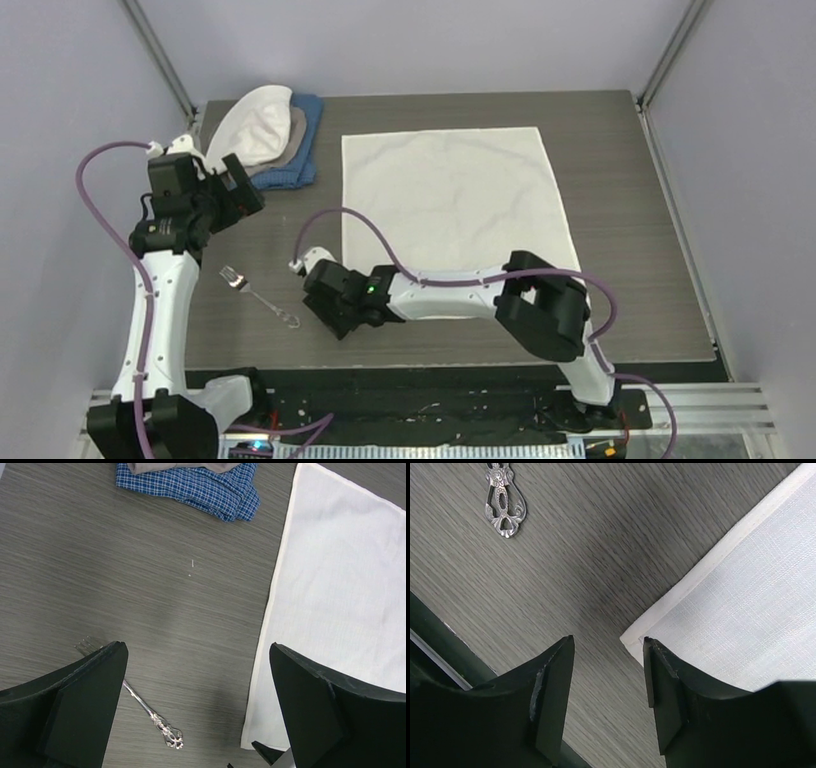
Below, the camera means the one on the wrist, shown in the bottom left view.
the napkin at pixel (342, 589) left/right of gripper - Right.
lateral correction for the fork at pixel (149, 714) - 70mm to the left.
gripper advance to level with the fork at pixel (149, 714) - 33mm.
